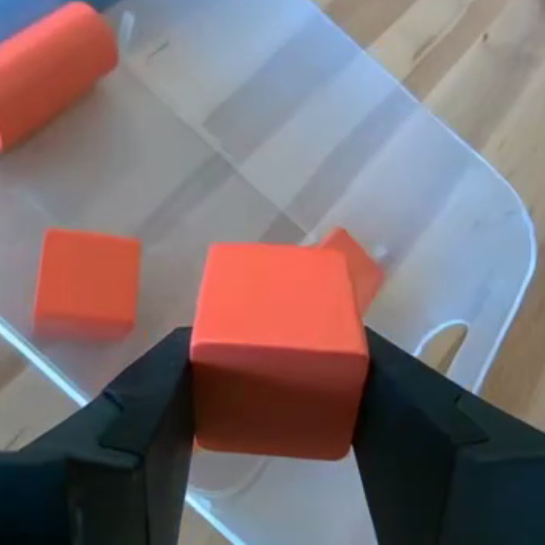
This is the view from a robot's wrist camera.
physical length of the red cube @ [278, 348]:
42 mm.
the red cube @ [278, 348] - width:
30 mm.
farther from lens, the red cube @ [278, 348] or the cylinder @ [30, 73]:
The cylinder.
